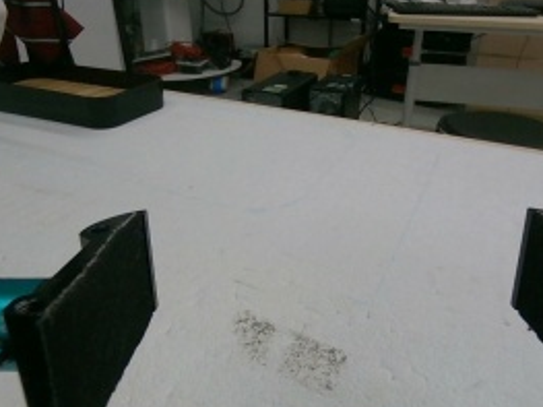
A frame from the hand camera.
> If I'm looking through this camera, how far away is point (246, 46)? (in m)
3.24 m
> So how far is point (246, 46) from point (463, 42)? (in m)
1.48 m
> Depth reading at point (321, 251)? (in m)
0.25 m
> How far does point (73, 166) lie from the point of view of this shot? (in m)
0.35 m
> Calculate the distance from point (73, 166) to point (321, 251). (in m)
0.21 m
